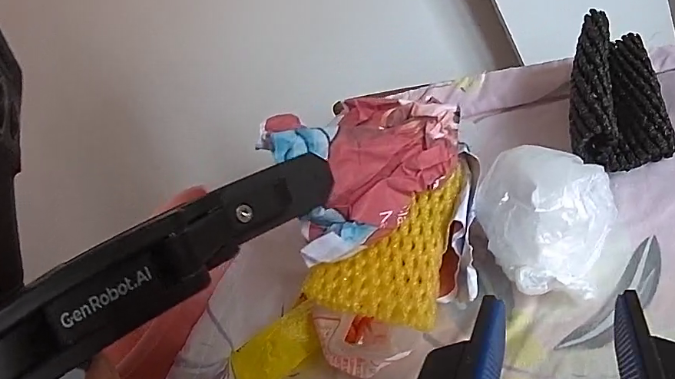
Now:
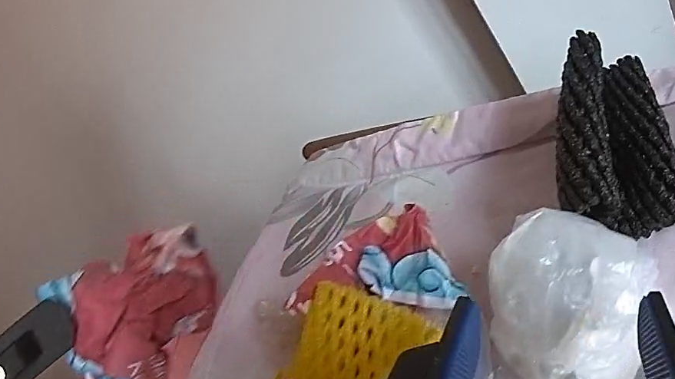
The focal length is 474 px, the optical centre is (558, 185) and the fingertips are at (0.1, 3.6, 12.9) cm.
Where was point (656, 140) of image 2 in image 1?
[649, 93]
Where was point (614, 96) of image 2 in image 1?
[618, 62]
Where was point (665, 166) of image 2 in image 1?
[655, 113]
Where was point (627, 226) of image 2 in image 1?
[623, 157]
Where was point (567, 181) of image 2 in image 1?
[577, 115]
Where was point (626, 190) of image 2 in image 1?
[623, 130]
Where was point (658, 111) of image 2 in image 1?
[652, 74]
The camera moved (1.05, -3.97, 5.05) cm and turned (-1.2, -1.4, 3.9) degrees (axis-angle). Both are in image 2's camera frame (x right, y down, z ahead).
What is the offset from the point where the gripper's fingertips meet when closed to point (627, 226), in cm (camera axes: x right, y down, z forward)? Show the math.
In image 1: (623, 157)
Lens distortion: small
Corrected for the turn = (623, 157) rotated by (1.2, 1.4, -3.9) degrees = (633, 142)
Shift in y = 142 - 226 = -84 px
Pixels from centre = 142 - 185 = -43 px
Depth = (focal length × move down - pixels from centre × move ahead) / shift = (474 × (-3.97) - (-43) × 5.05) / (-84) = (-1881.78 - (-217.15)) / (-84) = -1664.63 / (-84) = 19.8 cm
Right of the camera = (x - centre x) × depth / focal length = (627 - 558) × 19.8 / 474 = 2.9 cm
Down from the camera = (y - centre y) × depth / focal length = (226 - 185) × 19.8 / 474 = 1.7 cm
From the fingertips = (right, down, depth) - fingertips = (2.9, 1.7, 19.8) - (0.1, 3.6, 12.9) = (2.8, -1.9, 6.9) cm
If I closed now, would that point be between the fingertips? no
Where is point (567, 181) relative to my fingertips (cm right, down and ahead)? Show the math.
In image 1: (577, 115)
Lens distortion: small
Corrected for the turn = (577, 115) rotated by (1.2, 1.4, -3.9) degrees = (584, 103)
Shift in y = 103 - 181 = -78 px
Pixels from centre = 103 - 185 = -82 px
Depth = (focal length × move down - pixels from centre × move ahead) / shift = (474 × (-3.97) - (-82) × 5.05) / (-78) = (-1881.78 - (-414.1)) / (-78) = -1467.68 / (-78) = 18.8 cm
Right of the camera = (x - centre x) × depth / focal length = (567 - 558) × 18.8 / 474 = 0.4 cm
Down from the camera = (y - centre y) × depth / focal length = (181 - 185) × 18.8 / 474 = -0.2 cm
From the fingertips = (right, down, depth) - fingertips = (0.4, -0.2, 18.8) - (0.1, 3.6, 12.9) = (0.3, -3.8, 5.9) cm
If I closed now, would that point be between the fingertips? no
